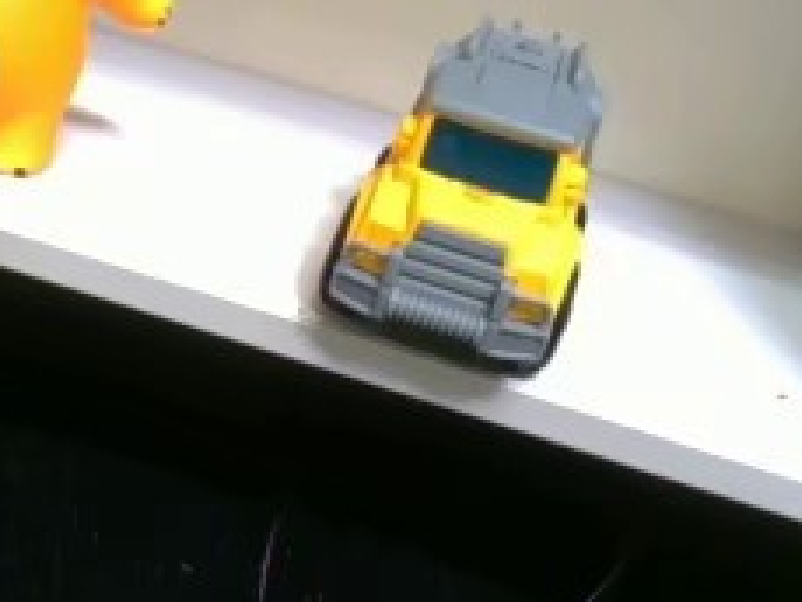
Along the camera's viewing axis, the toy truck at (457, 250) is 26.7cm out.
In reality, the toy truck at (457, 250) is 5.3cm wide.
